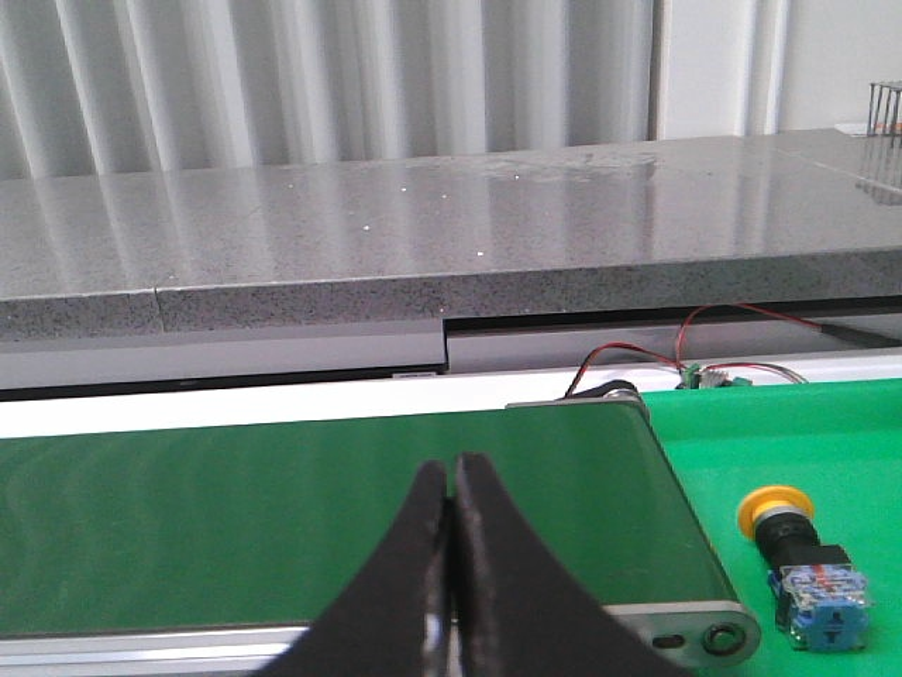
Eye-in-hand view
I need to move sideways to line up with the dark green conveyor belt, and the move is 8 cm to the left.
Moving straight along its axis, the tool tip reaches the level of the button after 17 cm.
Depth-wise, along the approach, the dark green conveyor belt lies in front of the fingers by 17 cm.
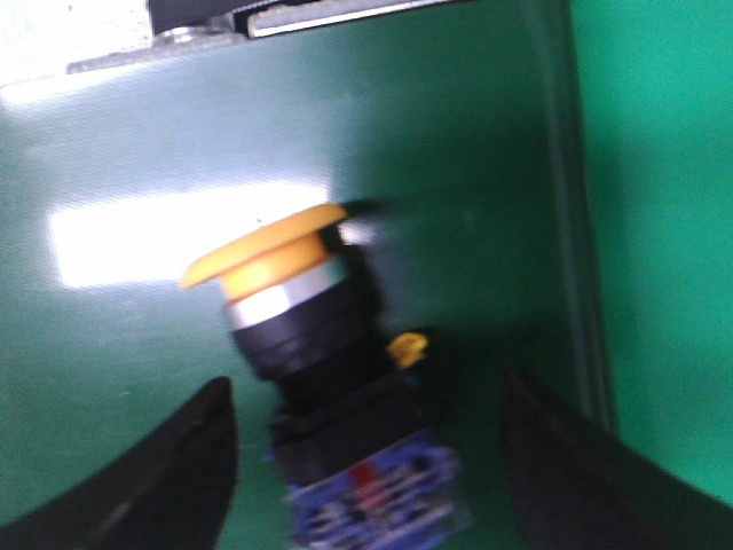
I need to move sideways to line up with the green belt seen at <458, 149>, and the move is 2 cm to the right.
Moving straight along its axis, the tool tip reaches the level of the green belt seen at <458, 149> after 5 cm.
